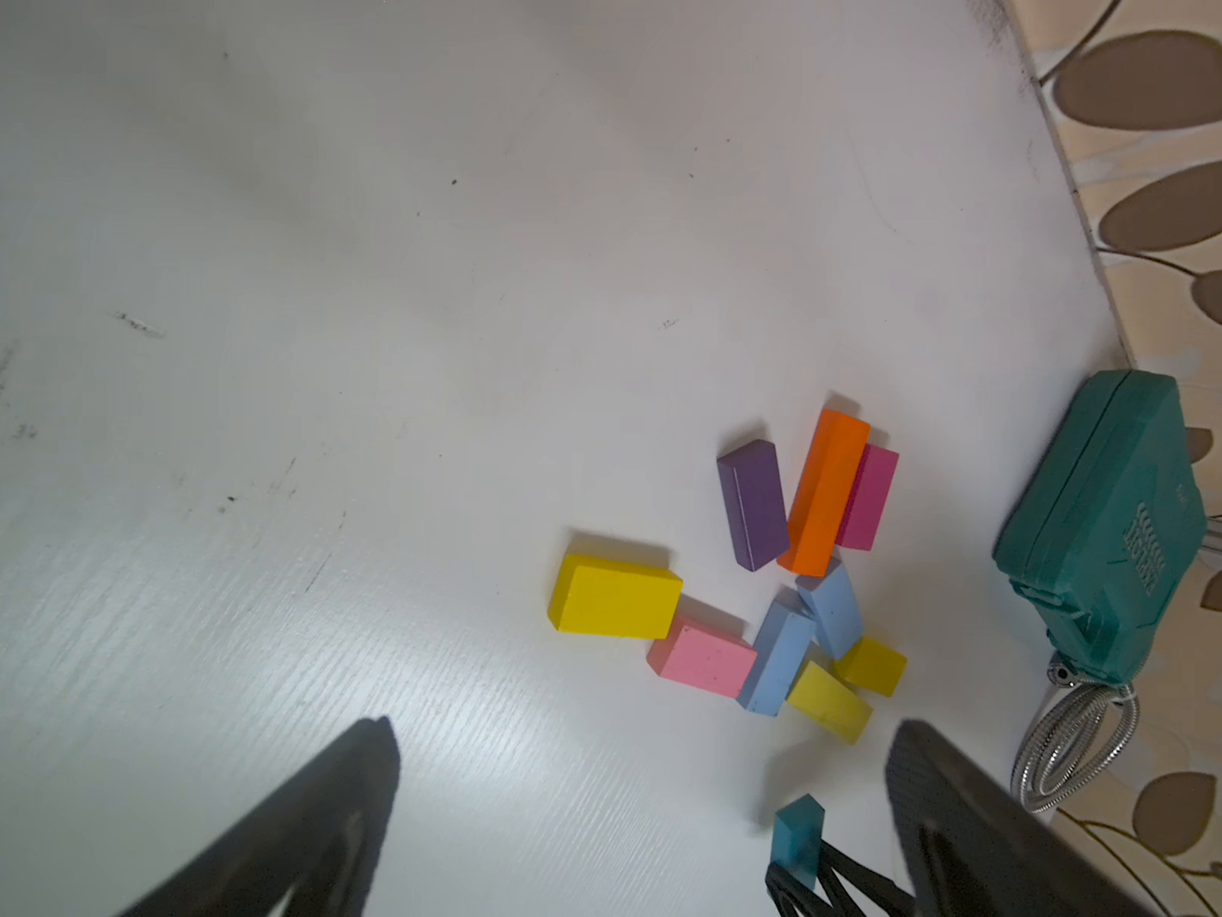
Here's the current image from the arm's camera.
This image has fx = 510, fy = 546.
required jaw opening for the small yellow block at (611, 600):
33mm.
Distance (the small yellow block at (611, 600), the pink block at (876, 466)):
177mm.
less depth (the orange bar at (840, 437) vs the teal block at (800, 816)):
The orange bar.
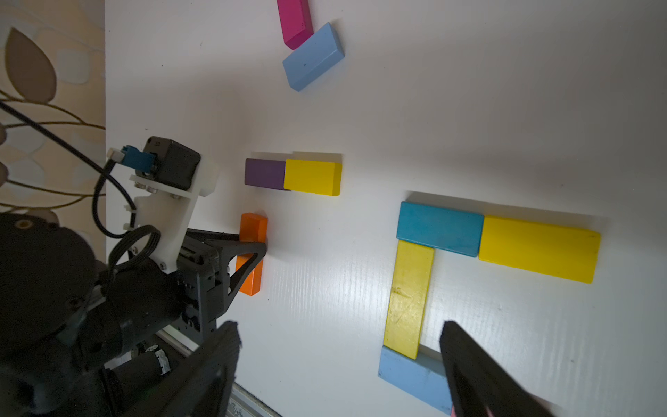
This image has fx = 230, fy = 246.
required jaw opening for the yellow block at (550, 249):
29mm.
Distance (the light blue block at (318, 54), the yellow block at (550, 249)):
232mm.
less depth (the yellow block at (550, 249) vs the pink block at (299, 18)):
The yellow block.
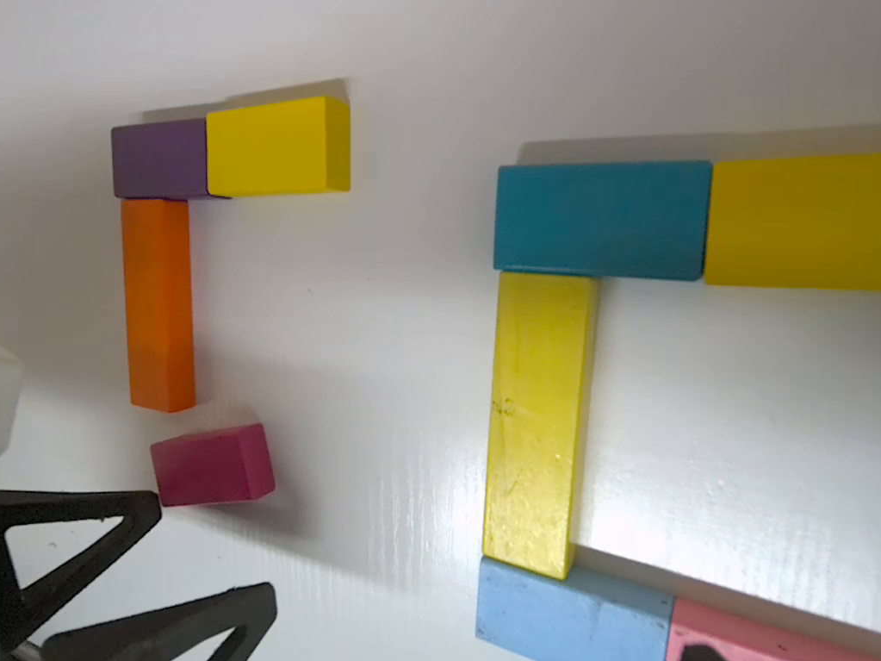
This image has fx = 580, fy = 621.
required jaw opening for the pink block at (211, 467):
29mm.
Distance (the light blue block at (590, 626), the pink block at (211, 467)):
162mm.
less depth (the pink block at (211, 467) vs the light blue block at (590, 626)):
The light blue block.
